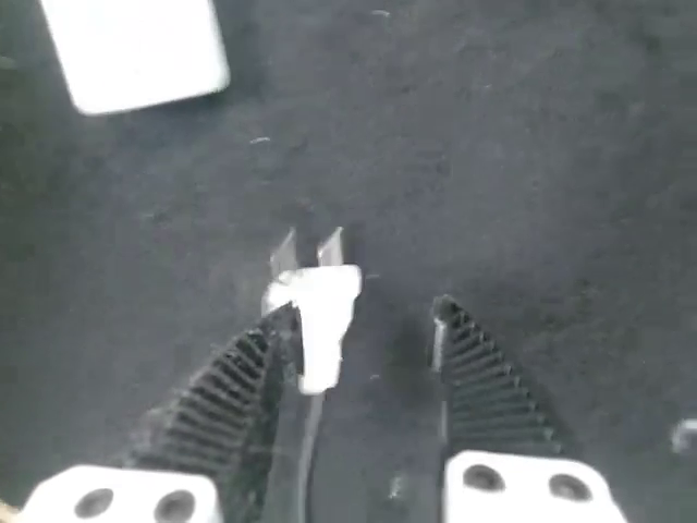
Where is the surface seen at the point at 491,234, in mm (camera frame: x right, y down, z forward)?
(44, -6, 145)

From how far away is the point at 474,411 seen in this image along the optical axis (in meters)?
0.09

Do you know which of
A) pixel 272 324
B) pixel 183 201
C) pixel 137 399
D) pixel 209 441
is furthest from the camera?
pixel 137 399

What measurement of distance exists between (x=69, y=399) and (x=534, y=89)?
6.67 inches

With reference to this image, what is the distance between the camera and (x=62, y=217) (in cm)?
14.2

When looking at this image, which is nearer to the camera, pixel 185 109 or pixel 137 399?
pixel 185 109

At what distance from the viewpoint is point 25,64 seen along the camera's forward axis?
12.8 centimetres

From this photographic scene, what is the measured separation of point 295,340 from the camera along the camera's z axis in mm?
121

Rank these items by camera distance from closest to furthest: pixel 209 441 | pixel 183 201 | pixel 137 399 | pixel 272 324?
pixel 209 441 < pixel 272 324 < pixel 183 201 < pixel 137 399

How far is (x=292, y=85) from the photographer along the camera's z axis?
131 mm

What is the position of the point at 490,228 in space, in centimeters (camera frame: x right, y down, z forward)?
(4.3, -0.8, 14.4)

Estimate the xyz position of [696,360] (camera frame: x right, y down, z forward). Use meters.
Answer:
(0.114, 0.034, 0.160)

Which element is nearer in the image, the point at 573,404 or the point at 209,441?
the point at 209,441

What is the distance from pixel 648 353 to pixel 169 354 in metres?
0.15

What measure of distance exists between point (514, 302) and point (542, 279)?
1.1 centimetres

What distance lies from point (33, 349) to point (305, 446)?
9.3 centimetres

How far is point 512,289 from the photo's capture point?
0.15 meters

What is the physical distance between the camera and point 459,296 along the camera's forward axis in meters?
0.15

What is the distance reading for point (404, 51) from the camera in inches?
5.04

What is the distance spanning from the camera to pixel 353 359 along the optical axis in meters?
0.16

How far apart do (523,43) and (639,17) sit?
0.03 metres

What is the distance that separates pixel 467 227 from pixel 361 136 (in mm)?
41

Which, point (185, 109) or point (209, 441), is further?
point (185, 109)
